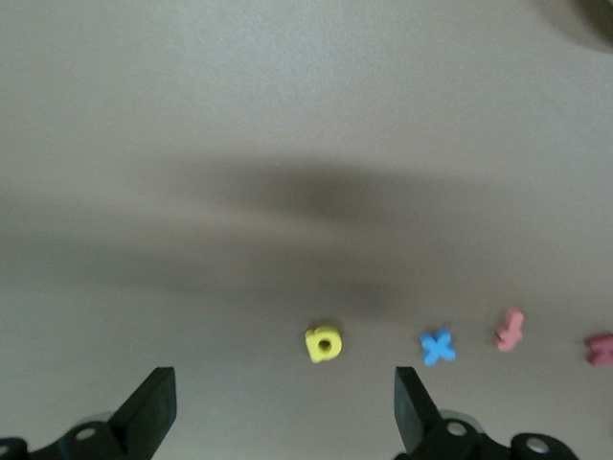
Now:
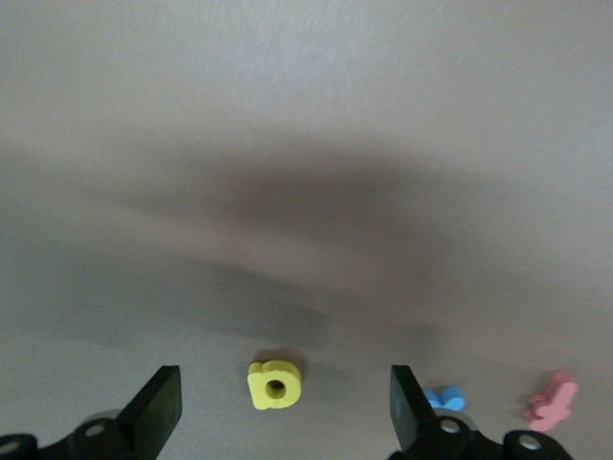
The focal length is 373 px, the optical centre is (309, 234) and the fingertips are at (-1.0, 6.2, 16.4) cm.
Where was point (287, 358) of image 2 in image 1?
[330, 324]
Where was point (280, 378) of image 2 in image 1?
[327, 338]
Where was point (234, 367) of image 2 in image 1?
[295, 334]
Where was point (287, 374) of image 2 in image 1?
[331, 334]
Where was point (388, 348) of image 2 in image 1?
[396, 306]
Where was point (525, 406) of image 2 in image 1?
[493, 335]
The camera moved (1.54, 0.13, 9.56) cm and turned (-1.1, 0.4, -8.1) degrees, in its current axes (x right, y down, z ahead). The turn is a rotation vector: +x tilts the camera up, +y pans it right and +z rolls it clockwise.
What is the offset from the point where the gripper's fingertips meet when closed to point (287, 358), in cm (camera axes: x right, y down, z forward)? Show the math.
In image 1: (330, 324)
Lens distortion: small
With the camera's turn undone = (330, 324) rotated by (1.1, -0.4, 8.1) degrees = (315, 318)
Parallax in y = 318 - 358 = -40 px
Pixels from centre = 318 - 234 = 84 px
Depth = (focal length * move down - pixels from centre * move ahead) / parallax = (373 * 0.13 - 84 * 9.56) / (-40) = (48.49 - 803.04) / (-40) = -754.55 / (-40) = 18.9 cm
Right of the camera = (x - centre x) * depth / focal length = (287 - 309) * 18.9 / 373 = -1.1 cm
Down from the camera = (y - centre y) * depth / focal length = (358 - 234) * 18.9 / 373 = 6.3 cm
Offset = (right, down, depth) - fingertips = (-1.1, 6.3, 18.9) - (-1.0, 6.2, 16.4) = (-0.1, 0.1, 2.5) cm
Between the fingers? no
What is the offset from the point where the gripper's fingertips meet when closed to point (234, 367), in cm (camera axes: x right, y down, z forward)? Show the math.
In image 1: (295, 334)
Lens distortion: small
With the camera's turn undone = (295, 334) rotated by (1.1, -0.4, 8.1) degrees = (279, 323)
Parallax in x = 279 - 234 = 45 px
Pixels from centre = 279 - 309 = -30 px
Depth = (focal length * move right - pixels from centre * move ahead) / parallax = (373 * 1.54 - (-30) * 9.56) / 45 = (574.42 - (-286.8)) / 45 = 861.22 / 45 = 19.1 cm
Right of the camera = (x - centre x) * depth / focal length = (234 - 309) * 19.1 / 373 = -3.8 cm
Down from the camera = (y - centre y) * depth / focal length = (367 - 234) * 19.1 / 373 = 6.8 cm
Offset = (right, down, depth) - fingertips = (-3.8, 6.8, 19.1) - (-1.0, 6.2, 16.4) = (-2.8, 0.6, 2.7) cm
Between the fingers? no
